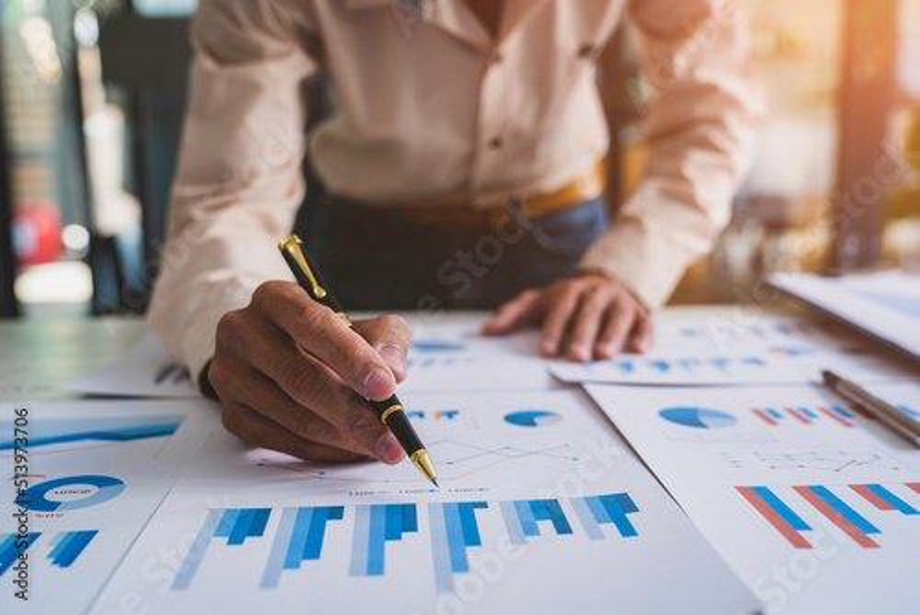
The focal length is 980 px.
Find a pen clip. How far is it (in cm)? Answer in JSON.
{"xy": [302, 262], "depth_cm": 43.3}
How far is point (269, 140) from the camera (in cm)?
59.4
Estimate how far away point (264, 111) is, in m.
0.590
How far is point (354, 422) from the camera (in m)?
0.385
